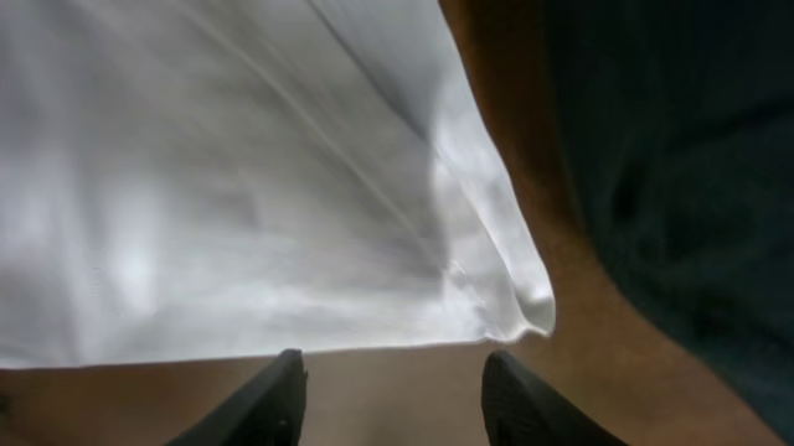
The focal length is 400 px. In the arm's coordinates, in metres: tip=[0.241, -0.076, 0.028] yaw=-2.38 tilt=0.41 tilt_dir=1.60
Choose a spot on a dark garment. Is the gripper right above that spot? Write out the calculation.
Dark garment: pixel (674, 67)
Where the gripper would land: (428, 256)
Gap right in the picture ≈ 0.041 m
Gap up in the picture ≈ 0.063 m
Picture right, in the arm's axes = (cos(yaw), sin(yaw)) = (cos(-2.38), sin(-2.38)) = (-0.724, -0.690)
Picture up, in the arm's axes = (-sin(yaw), cos(yaw)) = (0.690, -0.724)
Move = gap right × picture right + gap up × picture up = 0.041 × (-0.724, -0.690) + 0.063 × (0.690, -0.724) = (0.014, -0.074) m
New position = tip + move = (0.241, -0.076) + (0.014, -0.074) = (0.255, -0.150) m
Distance to move = √(0.014² + (-0.074)²) = 0.075 m
Lined up (within 0.02 m)? 0.075 ≥ 0.02, so no
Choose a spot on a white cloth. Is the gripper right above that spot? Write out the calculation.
White cloth: pixel (261, 208)
Where the gripper would land: (428, 256)
Gap right in the picture ≈ -0.055 m
Gap up in the picture ≈ 0.007 m
Picture right, in the arm's axes = (cos(yaw), sin(yaw)) = (cos(-2.38), sin(-2.38)) = (-0.724, -0.690)
Picture up, in the arm's axes = (-sin(yaw), cos(yaw)) = (0.690, -0.724)
Move = gap right × picture right + gap up × picture up = -0.055 × (-0.724, -0.690) + 0.007 × (0.690, -0.724) = (0.045, 0.033) m
New position = tip + move = (0.241, -0.076) + (0.045, 0.033) = (0.286, -0.043) m
Distance to move = √(0.045² + 0.033²) = 0.056 m
Lined up (within 0.02 m)? 0.056 ≥ 0.02, so no
